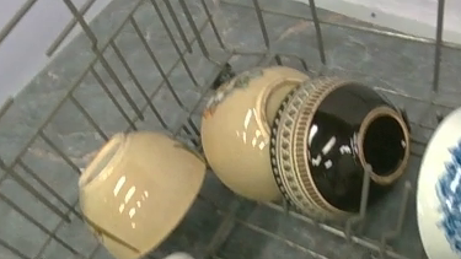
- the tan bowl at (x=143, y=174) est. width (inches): 3.5
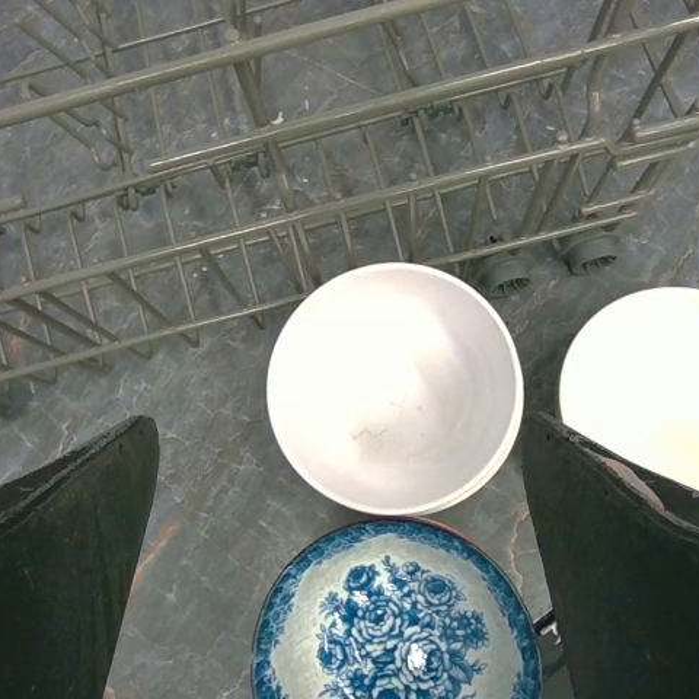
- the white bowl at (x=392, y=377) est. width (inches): 4.4
